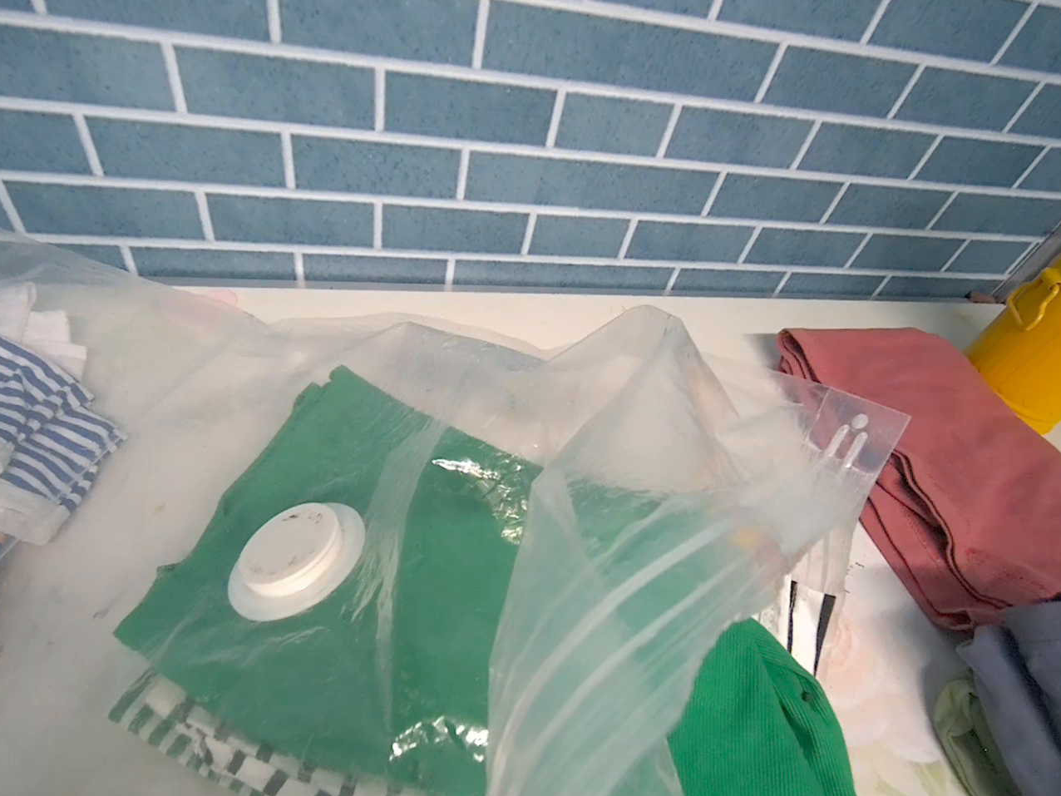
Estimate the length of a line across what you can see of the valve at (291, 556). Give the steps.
Physical span: about 4.4 cm
Edges: (261, 526), (330, 595)
Span in pixels = sqrt((330 - 261)^2 + (595 - 526)^2) = 98 px
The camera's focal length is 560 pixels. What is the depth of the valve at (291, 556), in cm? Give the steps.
Depth = focal length * physical span / span in pixels = 560 * 4.4 / 98 = 25.1 cm
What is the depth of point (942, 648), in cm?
32.6
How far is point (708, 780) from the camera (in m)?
0.218
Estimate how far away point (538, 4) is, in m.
0.343
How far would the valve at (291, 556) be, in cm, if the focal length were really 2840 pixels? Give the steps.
Depth = focal length * physical span / span in pixels = 2840 * 4.4 / 98 = 127.5 cm
